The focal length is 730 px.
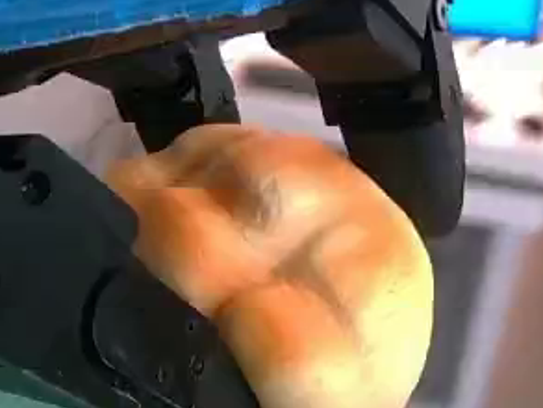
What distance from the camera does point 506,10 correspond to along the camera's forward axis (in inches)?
45.53

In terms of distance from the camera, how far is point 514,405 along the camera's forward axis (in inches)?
68.26

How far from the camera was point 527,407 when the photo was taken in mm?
1733

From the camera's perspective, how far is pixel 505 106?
4.695 ft
